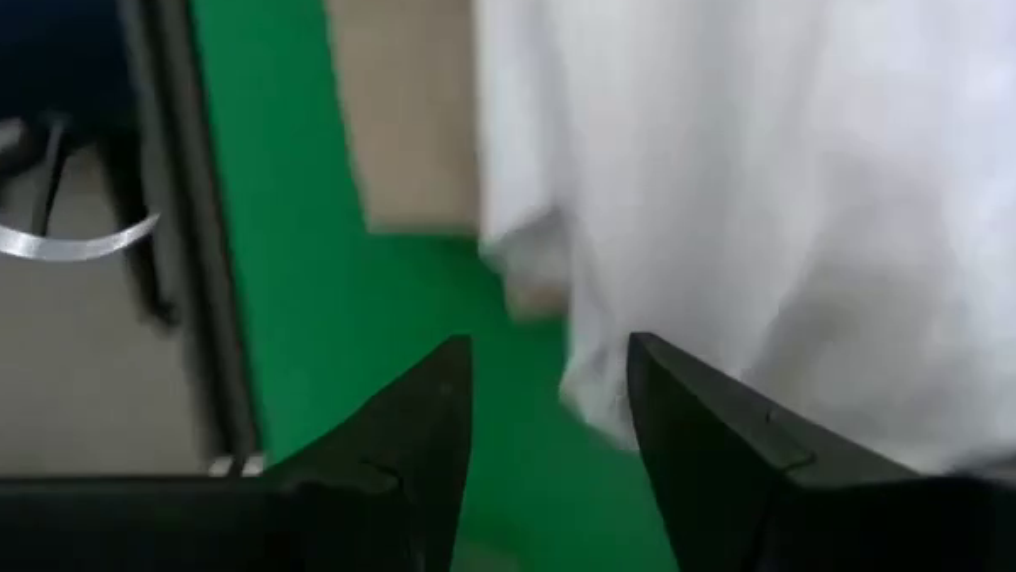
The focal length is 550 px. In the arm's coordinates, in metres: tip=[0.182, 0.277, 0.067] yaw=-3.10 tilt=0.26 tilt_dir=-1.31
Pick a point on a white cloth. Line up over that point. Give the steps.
White cloth: at (765, 121)
Spot straight below the gripper: (548, 303)
Gap right in the picture: about 0.050 m
Gap up in the picture: about 0.051 m
Picture right, in the arm's axes = (cos(yaw), sin(yaw)) = (cos(-3.10), sin(-3.10)) = (-0.999, -0.042)
Picture up, in the arm's axes = (-sin(yaw), cos(yaw)) = (0.042, -0.999)
Move = gap right * picture right + gap up * picture up = 0.050 * (-0.999, -0.042) + 0.051 * (0.042, -0.999) = (-0.048, -0.053) m
New position = tip + move = (0.182, 0.277) + (-0.048, -0.053) = (0.134, 0.224) m
Distance to move = sqrt((-0.048)^2 + (-0.053)^2) = 0.072 m
Lined up already (within 0.02 m)? 0.072 >= 0.02, so no
